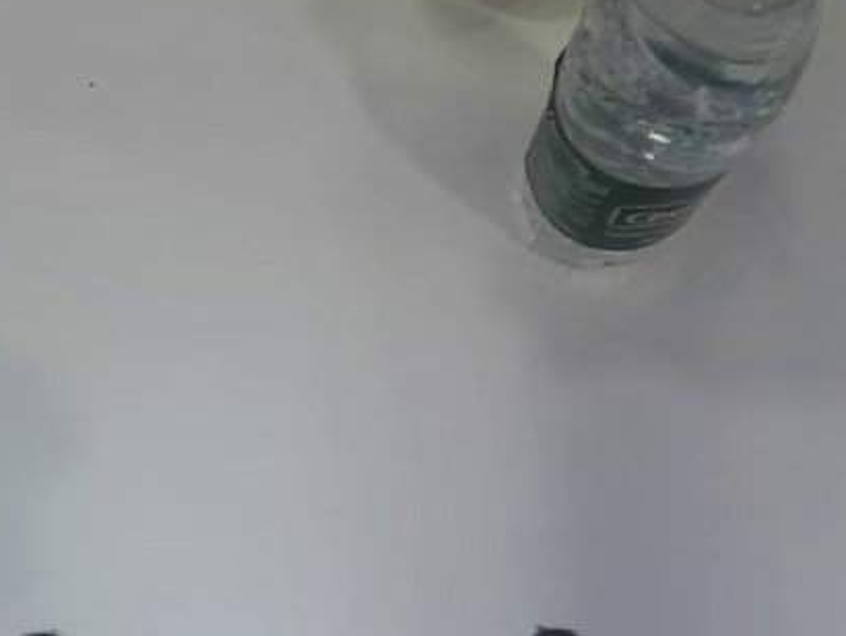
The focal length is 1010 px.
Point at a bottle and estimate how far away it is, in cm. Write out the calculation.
Position in the image: (679, 67)
Endpoints: (563, 57), (746, 147)
Size in pixels = √((746 - 563)² + (147 - 57)²) = 204 px
Physical size ≈ 5.6 cm
Distance from the camera = focal length × physical size / size in pixels = 1010 × 5.6 / 204 = 27.7 cm
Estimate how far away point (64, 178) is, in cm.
40.1
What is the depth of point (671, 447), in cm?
36.1
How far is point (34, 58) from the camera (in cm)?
41.0
